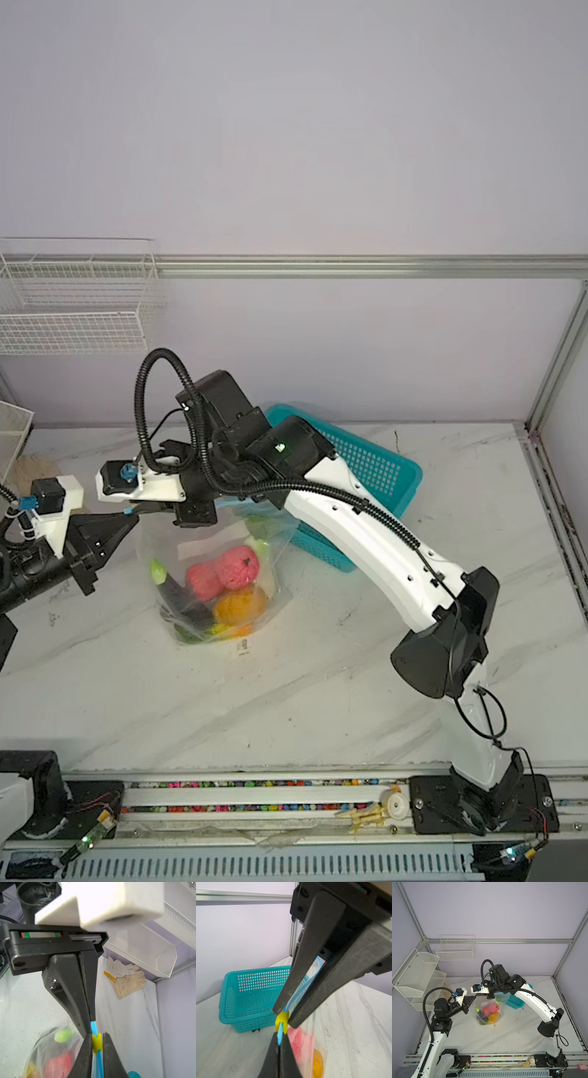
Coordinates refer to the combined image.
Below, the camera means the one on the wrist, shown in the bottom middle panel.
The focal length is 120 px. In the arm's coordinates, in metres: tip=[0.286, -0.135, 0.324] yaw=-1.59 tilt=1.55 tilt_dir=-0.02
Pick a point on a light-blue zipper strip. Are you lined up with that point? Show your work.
Light-blue zipper strip: at (280, 1037)
Spot straight below the gripper: (280, 1040)
Gap right in the picture ≈ 0.000 m
Gap up in the picture ≈ -0.005 m, ignoring height (the point only appears above the landing spot because of the viewpoint)
Picture right, in the arm's axes = (cos(yaw), sin(yaw)) = (cos(-1.59), sin(-1.59)) = (-0.019, -1.000)
Picture up, in the arm's axes = (-sin(yaw), cos(yaw)) = (1.000, -0.019)
Move = gap right × picture right + gap up × picture up = 0.000 × (-0.019, -1.000) + (-0.005) × (1.000, -0.019) = (-0.005, 0.000) m
Target = tip + move = (0.286, -0.135) + (-0.005, 0.000) = (0.281, -0.135) m
Length of the move = √((-0.005)² + 0.000²) = 0.005 m
Lined up (within 0.02 m)? 0.005 < 0.02, so yes
